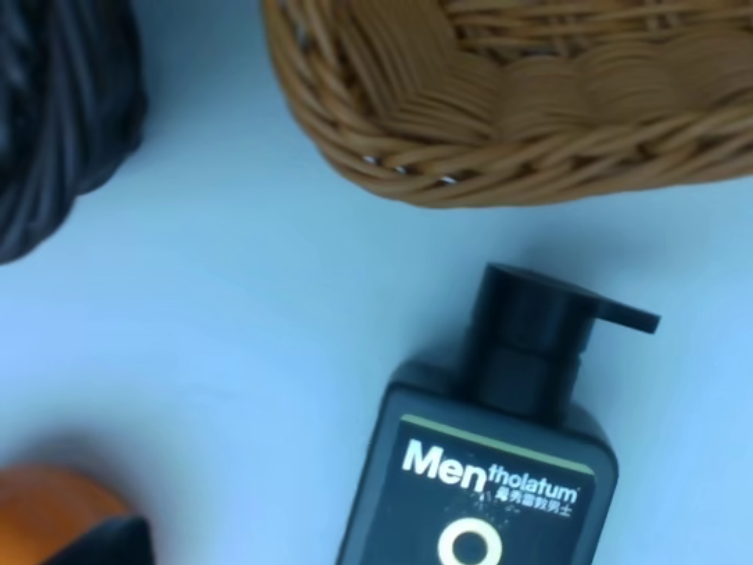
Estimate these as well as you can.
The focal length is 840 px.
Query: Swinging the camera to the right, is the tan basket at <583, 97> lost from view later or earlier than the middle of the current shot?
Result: later
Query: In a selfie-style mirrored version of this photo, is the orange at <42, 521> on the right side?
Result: yes
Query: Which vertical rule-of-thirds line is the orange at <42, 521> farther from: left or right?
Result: right
